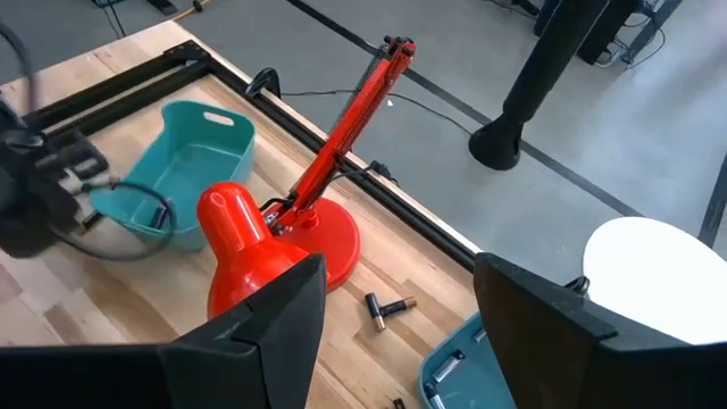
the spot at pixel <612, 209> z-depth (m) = 1.86
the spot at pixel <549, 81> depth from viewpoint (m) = 1.49
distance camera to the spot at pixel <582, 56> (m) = 2.58
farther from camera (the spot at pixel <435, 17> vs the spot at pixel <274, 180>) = spot at pixel <435, 17>
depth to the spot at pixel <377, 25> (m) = 2.45
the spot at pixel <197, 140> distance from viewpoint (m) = 0.59
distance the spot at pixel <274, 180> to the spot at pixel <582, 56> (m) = 2.79
